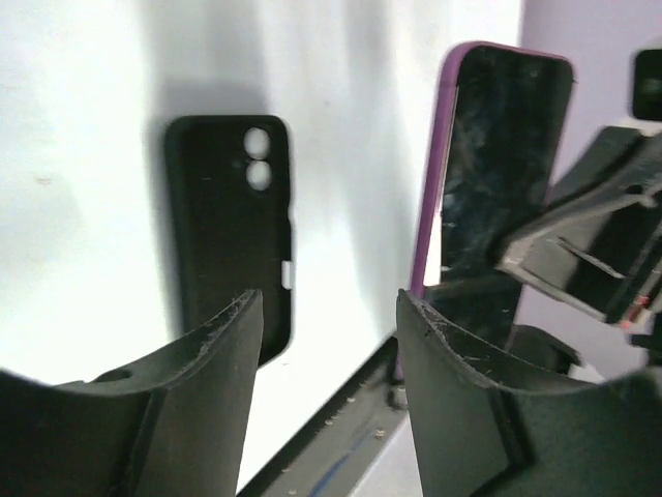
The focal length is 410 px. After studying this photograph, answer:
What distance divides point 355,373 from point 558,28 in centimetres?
52.4

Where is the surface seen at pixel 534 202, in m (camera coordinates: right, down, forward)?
(0.092, -0.021, 0.182)

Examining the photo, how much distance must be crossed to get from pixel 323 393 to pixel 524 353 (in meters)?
0.22

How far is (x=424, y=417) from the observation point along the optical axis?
107 millimetres

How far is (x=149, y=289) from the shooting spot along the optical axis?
188 mm

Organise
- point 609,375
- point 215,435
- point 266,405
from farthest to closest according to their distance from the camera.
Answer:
point 609,375
point 266,405
point 215,435

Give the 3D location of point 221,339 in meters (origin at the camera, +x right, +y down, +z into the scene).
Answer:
(-0.026, 0.022, 0.097)

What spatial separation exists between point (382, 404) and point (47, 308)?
351 millimetres

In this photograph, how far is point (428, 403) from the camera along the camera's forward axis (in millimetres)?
101

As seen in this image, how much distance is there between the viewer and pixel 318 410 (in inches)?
13.25

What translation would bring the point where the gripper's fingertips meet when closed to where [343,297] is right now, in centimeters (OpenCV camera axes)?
(1.3, 2.2, 18.0)

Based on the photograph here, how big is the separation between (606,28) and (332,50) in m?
0.46

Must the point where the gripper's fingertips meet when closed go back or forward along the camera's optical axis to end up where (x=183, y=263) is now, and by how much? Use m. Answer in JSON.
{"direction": "forward", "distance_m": 0.047}

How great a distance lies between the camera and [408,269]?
420mm

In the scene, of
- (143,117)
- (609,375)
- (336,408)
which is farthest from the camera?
(609,375)

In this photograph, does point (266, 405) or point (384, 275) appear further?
point (384, 275)

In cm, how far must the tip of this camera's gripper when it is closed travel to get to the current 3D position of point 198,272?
8.4

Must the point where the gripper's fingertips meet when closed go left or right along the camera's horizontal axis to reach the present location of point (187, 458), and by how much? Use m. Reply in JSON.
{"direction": "left", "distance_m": 0.024}

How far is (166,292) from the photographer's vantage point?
19.5 centimetres

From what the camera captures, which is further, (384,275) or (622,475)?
(384,275)

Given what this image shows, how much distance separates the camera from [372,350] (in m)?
0.39

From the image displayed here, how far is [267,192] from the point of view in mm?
232

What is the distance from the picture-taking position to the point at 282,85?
0.750 feet

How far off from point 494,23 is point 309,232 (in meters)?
0.38

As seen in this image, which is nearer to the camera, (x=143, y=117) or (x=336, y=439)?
(x=143, y=117)

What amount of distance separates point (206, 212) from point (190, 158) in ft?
0.09

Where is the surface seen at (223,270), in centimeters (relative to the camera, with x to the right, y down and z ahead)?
(-5.7, 1.2, 21.7)
